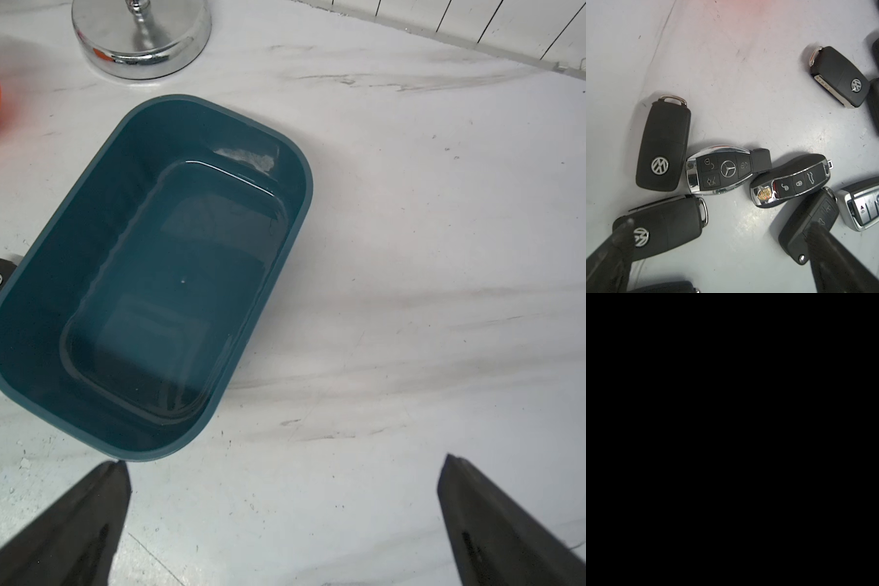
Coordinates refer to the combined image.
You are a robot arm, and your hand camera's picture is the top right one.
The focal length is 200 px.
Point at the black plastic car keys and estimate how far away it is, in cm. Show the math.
Pixel: (663, 151)
Opposite edges: (641, 139), (687, 147)
Size in the image = √((687 − 641)² + (147 − 139)²) = 47 px
True size ≈ 3.4 cm
Distance = focal length × true size ÷ size in the image = 200 × 3.4 ÷ 47 = 14.5 cm
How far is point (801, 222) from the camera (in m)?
0.18
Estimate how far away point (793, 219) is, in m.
0.18
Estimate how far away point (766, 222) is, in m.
0.19
